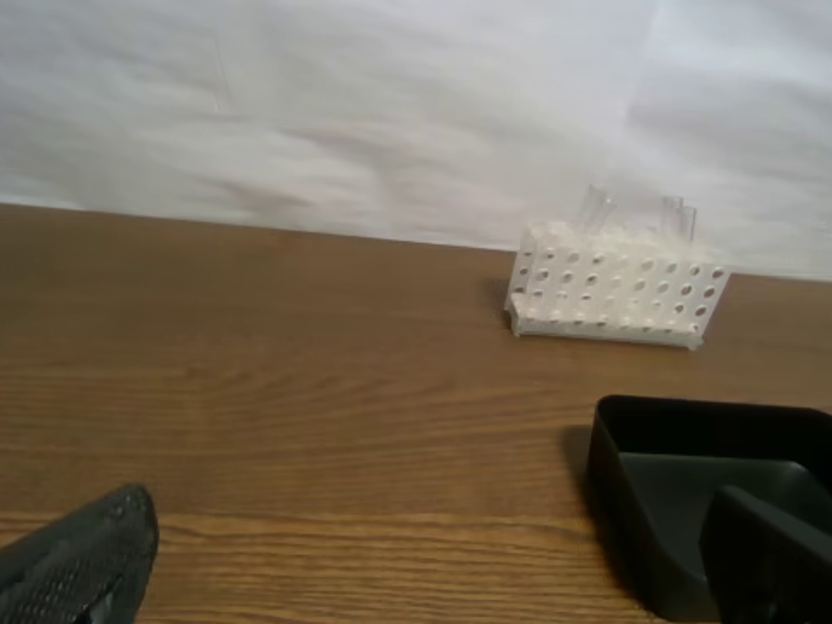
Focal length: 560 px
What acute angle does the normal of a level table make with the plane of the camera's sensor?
roughly 30°

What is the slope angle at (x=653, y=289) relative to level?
roughly 88°

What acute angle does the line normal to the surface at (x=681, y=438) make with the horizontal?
roughly 8°

